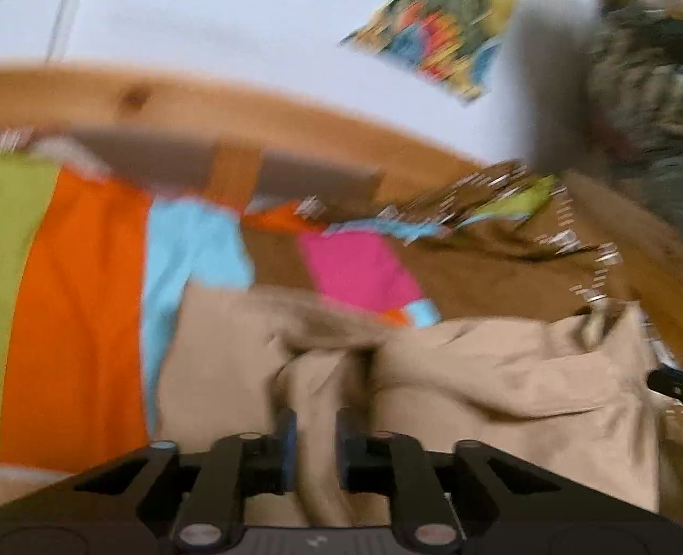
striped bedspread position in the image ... [72, 315]
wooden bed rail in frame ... 1
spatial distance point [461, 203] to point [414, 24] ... 10 in
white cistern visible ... 0
